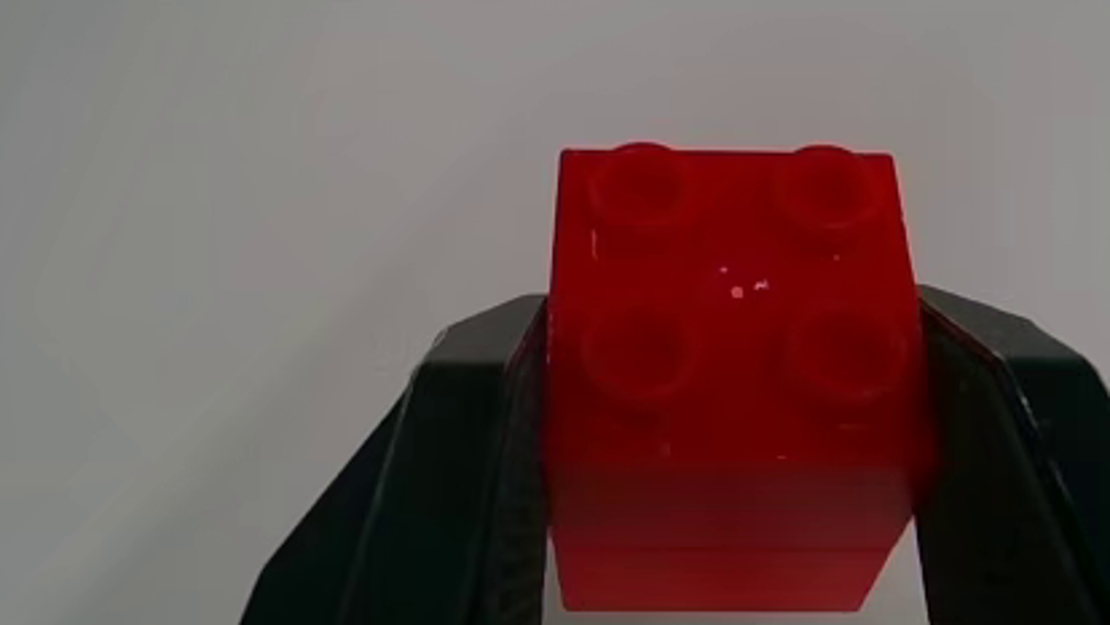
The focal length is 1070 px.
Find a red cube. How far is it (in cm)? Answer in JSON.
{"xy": [738, 371], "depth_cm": 8.5}
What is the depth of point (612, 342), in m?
0.083
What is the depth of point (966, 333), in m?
0.080
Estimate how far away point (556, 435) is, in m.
0.083
